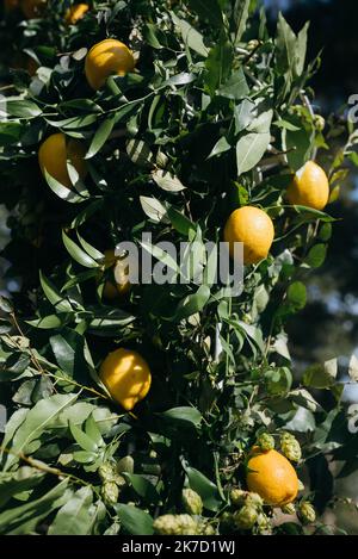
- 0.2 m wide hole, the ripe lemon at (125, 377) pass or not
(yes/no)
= Yes
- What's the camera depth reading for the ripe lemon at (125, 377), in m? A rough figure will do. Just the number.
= 1.4
